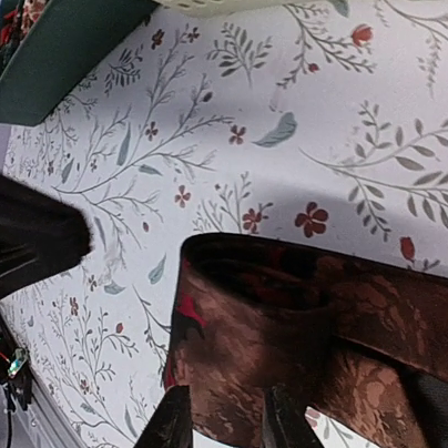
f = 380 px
- how do i move the hand so it points straight at the dark green plastic divided tray at (84,22), left/right and up/down
Answer in cm. No need to be exact. Spell it out.
- Left: eleven centimetres, up: eleven centimetres
- At what distance from the camera does the dark green plastic divided tray at (84,22) appear in cm? No need to be exact. Spell it out.
- Twenty-eight centimetres
